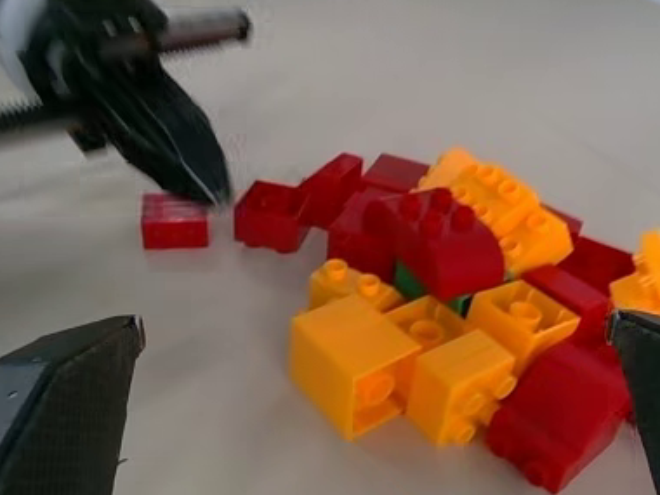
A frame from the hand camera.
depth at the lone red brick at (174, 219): 31 cm.
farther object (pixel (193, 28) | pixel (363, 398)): Pixel (193, 28).
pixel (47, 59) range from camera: 27 cm.
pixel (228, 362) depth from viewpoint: 26 cm.
